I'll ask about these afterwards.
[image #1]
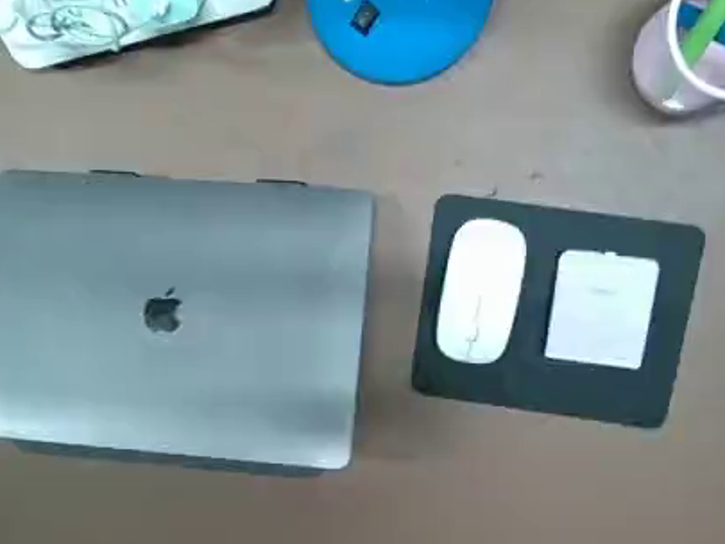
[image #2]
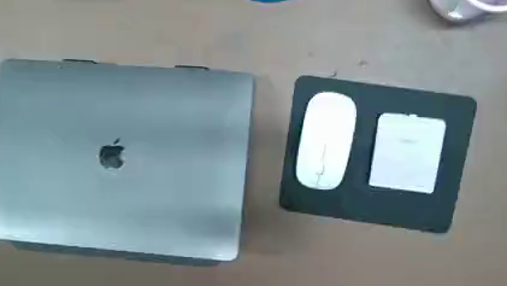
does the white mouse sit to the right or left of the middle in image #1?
right

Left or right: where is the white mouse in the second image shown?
right

